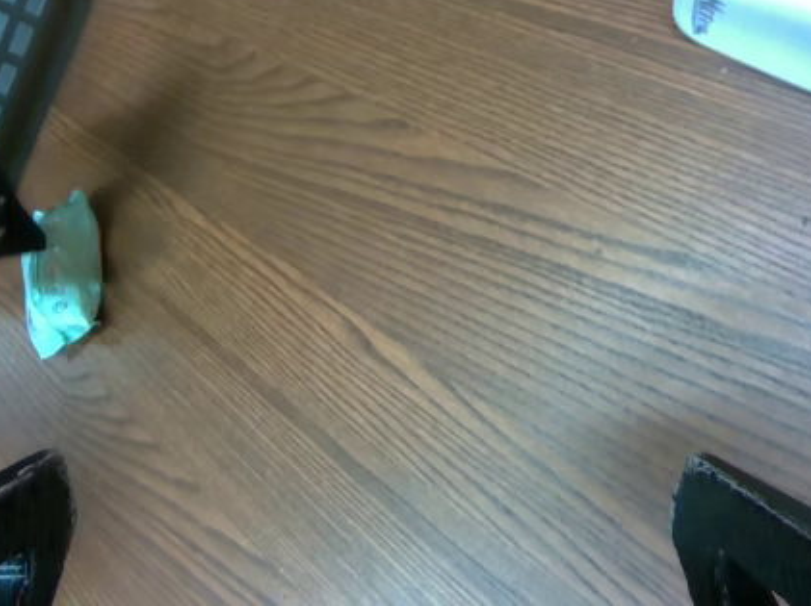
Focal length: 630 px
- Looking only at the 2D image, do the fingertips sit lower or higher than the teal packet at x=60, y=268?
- lower
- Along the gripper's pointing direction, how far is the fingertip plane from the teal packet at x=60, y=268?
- 34.8 cm
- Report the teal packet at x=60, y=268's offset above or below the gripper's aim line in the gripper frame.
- down: 13.1 cm
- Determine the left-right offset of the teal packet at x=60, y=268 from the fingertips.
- left: 23.5 cm
